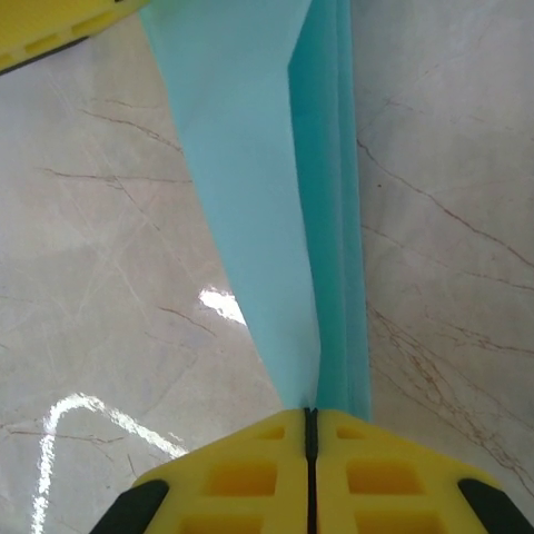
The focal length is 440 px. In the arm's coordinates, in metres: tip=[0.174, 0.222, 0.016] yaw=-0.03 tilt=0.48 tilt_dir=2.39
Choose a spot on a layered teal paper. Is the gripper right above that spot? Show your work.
Layered teal paper: pixel (257, 71)
Going straight down, the gripper lands at: (326, 414)
Error right in the picture ≈ -0.012 m
Error up in the picture ≈ 0.076 m
Picture right, in the arm's axes = (cos(yaw), sin(yaw)) = (cos(-0.03), sin(-0.03)) = (1.000, -0.030)
Picture up, in the arm's axes = (-sin(yaw), cos(yaw)) = (0.030, 1.000)
Move = error right · picture right + error up · picture up = -0.012 · (1.000, -0.030) + 0.076 · (0.030, 1.000) = (-0.010, 0.076) m
New position = tip + move = (0.174, 0.222) + (-0.010, 0.076) = (0.164, 0.298) m
Length of the move = √((-0.010)² + 0.076²) = 0.077 m
Lined up (within 0.02 m)? 0.077 ≥ 0.02, so no
